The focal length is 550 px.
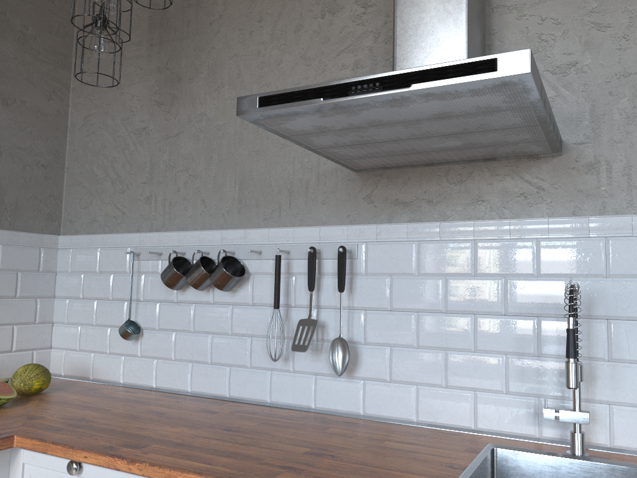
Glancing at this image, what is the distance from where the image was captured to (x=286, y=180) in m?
2.16

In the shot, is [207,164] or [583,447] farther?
[207,164]

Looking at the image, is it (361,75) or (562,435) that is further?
(361,75)

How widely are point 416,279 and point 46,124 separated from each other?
199cm

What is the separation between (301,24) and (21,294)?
67.7 inches

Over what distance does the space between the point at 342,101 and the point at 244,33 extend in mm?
1260

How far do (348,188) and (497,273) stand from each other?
0.63 m

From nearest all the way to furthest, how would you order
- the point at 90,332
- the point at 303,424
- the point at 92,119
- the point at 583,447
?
the point at 583,447
the point at 303,424
the point at 90,332
the point at 92,119

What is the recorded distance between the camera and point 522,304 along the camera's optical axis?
1.69m

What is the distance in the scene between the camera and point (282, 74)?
2219 mm

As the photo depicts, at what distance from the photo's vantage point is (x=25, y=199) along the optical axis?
8.40 ft

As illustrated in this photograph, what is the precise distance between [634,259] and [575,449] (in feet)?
1.81

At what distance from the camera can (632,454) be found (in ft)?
4.89

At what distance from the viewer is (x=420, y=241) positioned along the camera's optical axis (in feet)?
6.09

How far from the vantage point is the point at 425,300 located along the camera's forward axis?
1822mm

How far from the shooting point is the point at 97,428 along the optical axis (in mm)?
1655

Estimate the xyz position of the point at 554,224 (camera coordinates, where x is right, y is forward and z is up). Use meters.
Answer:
(0.64, 1.67, 0.04)

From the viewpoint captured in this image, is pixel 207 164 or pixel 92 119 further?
pixel 92 119

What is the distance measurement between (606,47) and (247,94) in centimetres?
134

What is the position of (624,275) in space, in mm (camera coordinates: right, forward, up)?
(807, 1573, -104)

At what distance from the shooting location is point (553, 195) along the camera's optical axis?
5.63 ft

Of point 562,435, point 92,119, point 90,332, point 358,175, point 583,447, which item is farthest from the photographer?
point 92,119

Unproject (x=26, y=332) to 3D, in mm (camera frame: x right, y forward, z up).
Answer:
(-1435, 2503, -422)
